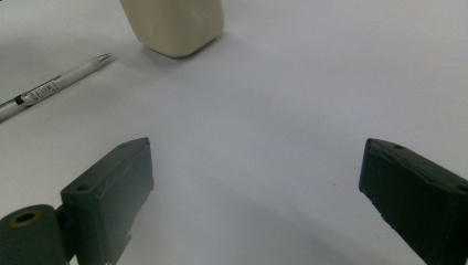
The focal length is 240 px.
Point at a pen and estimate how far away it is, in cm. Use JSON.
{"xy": [41, 92], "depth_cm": 22.1}
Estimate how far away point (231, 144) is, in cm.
16.9
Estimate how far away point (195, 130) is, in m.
0.181
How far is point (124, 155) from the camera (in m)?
0.080
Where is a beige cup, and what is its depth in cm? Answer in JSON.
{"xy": [176, 24], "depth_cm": 21.3}
